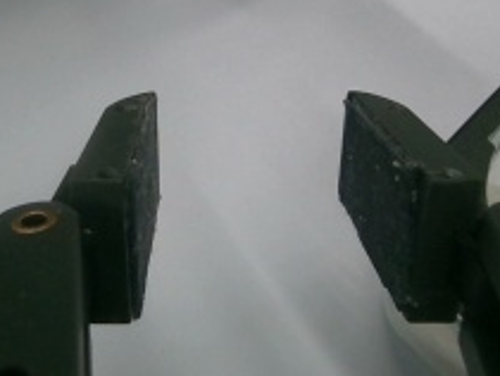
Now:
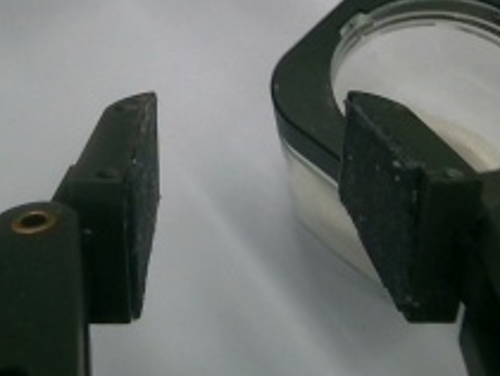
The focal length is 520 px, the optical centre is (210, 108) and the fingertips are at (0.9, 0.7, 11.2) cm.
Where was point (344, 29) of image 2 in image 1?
[495, 136]
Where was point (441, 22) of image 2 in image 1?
out of view
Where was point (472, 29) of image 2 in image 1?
out of view
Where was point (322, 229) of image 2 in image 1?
[416, 344]
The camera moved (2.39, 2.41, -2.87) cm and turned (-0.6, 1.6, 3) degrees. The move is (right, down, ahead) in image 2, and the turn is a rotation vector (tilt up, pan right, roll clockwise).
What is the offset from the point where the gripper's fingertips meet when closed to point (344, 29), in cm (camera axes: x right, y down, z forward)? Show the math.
Match in image 1: (495, 136)
Lens distortion: small
Corrected for the turn = (495, 136) rotated by (0.6, -1.6, -3) degrees = (477, 116)
Parallax in x = 477 - 344 = 133 px
Pixels from centre = 477 - 210 = 267 px
Depth = (focal length · move right - pixels from centre · move ahead) / parallax = (520 · 2.39 - 267 · (-2.87)) / 133 = (1242.8 - (-766.29)) / 133 = 2009.09 / 133 = 15.1 cm
Right of the camera = (x - centre x) · depth / focal length = (344 - 210) · 15.1 / 520 = 3.9 cm
Down from the camera = (y - centre y) · depth / focal length = (29 - 108) · 15.1 / 520 = -2.3 cm
Offset = (right, down, depth) - fingertips = (3.9, -2.3, 15.1) - (0.9, 0.7, 11.2) = (3.0, -3.0, 3.9) cm
Between the fingers? no
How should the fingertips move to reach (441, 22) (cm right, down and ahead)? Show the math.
Match in image 1: out of view, so can't triangulate
Depth by eye ≈ 15.2 cm
Right of the camera = (x - centre x) · depth / focal length = (441 - 210) · 15.2 / 520 = 6.8 cm
Down from the camera = (y - centre y) · depth / focal length = (22 - 108) · 15.2 / 520 = -2.5 cm
Offset = (right, down, depth) - fingertips = (6.8, -2.5, 15.2) - (0.9, 0.7, 11.2) = (5.9, -3.2, 4.0) cm
Between the fingers? no
